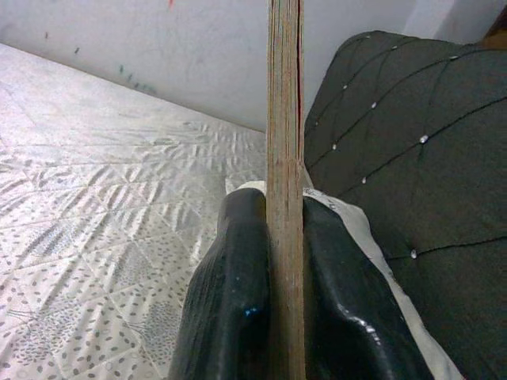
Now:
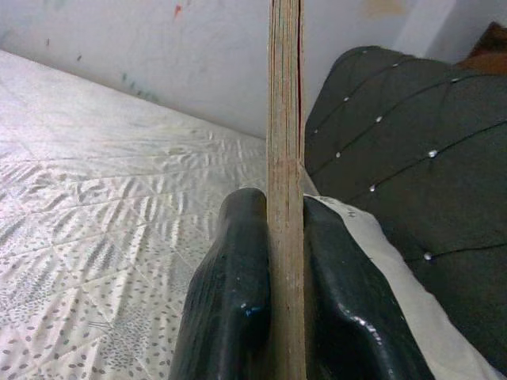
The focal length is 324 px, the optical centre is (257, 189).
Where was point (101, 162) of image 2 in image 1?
[75, 150]
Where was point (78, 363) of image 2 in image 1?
out of view
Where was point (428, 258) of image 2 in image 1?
[414, 256]
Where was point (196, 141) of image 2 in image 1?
[188, 132]
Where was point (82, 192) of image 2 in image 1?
[45, 178]
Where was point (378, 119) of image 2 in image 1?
[373, 106]
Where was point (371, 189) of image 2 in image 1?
[363, 181]
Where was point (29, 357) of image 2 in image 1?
out of view
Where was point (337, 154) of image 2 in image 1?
[334, 146]
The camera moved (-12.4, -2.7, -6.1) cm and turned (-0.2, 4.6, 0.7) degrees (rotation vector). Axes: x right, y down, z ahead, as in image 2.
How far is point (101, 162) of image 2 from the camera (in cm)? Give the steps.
In image 1: (75, 150)
Lens distortion: small
With the camera's turn undone = (75, 150) rotated by (0.2, -4.6, -0.7) degrees = (38, 149)
Disparity in x = 38 - 101 = -63 px
Pixels from centre = 38 - 257 = -219 px
Depth = (focal length · move right - pixels from centre · move ahead) / disparity = (324 · (-12.4) - (-219) · (-6.1)) / (-63) = (-4017.6 - 1335.9) / (-63) = -5353.5 / (-63) = 85.0 cm
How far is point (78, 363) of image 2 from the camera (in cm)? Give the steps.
In image 1: out of view, so can't triangulate
Depth by eye ≈ 42.0 cm
